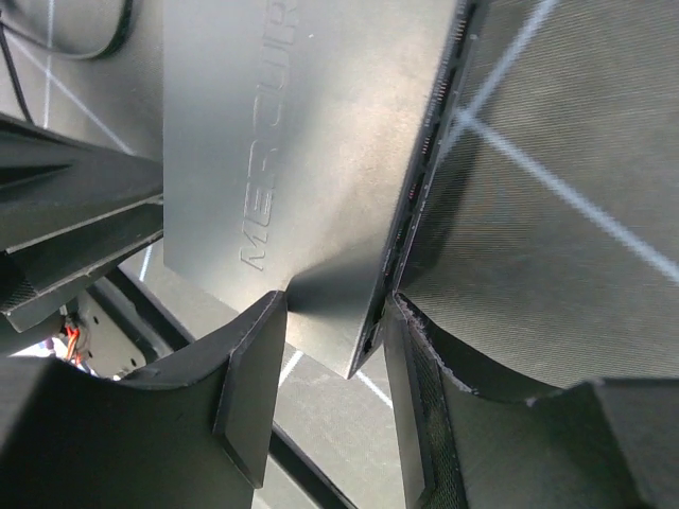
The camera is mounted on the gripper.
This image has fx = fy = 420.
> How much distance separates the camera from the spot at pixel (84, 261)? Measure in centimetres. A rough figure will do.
Roughly 17cm.
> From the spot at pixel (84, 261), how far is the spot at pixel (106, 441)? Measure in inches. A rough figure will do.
Roughly 6in.
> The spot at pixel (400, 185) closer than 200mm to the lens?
Yes.
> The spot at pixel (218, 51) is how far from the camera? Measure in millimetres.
Roughly 131mm.
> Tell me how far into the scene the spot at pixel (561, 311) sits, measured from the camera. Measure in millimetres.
Roughly 127mm.
